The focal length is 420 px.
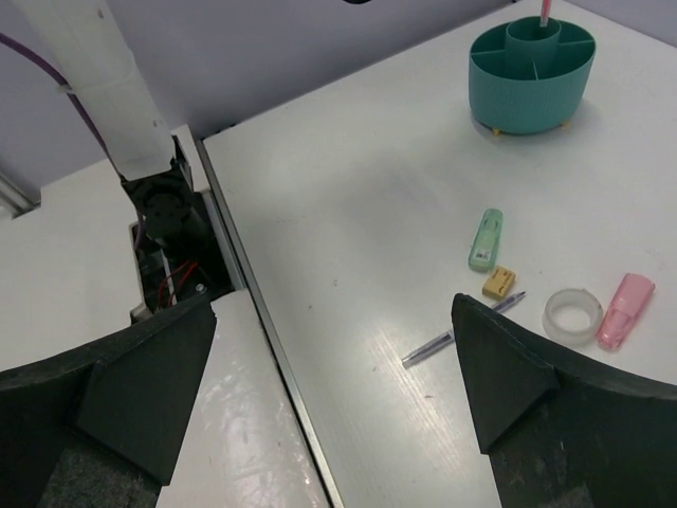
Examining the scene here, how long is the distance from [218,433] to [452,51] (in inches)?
27.29

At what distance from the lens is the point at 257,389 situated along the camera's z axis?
417mm

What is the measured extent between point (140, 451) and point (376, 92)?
0.681 m

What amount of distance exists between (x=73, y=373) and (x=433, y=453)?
0.339 m

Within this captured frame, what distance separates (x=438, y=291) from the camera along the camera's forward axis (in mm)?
446

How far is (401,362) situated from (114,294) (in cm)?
38.2

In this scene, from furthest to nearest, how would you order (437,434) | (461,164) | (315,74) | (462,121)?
(315,74)
(462,121)
(461,164)
(437,434)

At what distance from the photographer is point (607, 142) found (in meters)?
0.526

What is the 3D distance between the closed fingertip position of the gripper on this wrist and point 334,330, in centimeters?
30.2

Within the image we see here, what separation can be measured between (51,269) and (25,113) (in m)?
0.247

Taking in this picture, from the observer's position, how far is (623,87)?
1.911 ft

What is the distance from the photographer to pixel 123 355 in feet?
0.296

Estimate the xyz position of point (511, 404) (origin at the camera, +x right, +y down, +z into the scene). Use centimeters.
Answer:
(3.8, 3.5, 9.5)

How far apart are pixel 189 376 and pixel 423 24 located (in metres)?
0.864

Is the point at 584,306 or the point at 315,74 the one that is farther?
the point at 315,74

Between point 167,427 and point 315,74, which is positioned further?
point 315,74

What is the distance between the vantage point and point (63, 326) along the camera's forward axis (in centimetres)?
52.1

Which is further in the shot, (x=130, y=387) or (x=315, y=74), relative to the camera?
(x=315, y=74)

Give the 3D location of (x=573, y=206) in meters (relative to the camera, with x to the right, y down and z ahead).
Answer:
(0.262, -0.051, 0.477)

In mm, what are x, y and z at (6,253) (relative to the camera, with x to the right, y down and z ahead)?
(-521, 4, 627)

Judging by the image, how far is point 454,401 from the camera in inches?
14.80

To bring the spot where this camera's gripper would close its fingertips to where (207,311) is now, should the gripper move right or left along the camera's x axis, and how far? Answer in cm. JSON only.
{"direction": "left", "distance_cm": 4.3}

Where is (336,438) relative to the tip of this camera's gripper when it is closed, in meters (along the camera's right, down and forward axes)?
(-0.004, 0.152, 0.229)

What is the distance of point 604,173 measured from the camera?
0.498m

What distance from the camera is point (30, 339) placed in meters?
0.519

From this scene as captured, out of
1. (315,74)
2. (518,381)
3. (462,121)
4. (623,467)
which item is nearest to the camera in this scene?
(623,467)

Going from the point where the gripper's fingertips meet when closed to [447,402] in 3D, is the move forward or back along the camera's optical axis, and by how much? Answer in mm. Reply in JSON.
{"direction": "forward", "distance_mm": 227}
